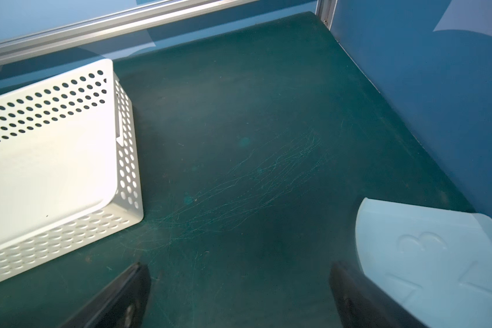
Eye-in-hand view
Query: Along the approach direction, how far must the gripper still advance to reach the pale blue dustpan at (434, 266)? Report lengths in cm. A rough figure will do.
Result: 8 cm
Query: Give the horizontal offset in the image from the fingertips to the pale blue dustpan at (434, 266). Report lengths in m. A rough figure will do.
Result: 0.21 m right
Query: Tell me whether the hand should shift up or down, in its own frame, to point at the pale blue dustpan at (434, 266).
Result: down
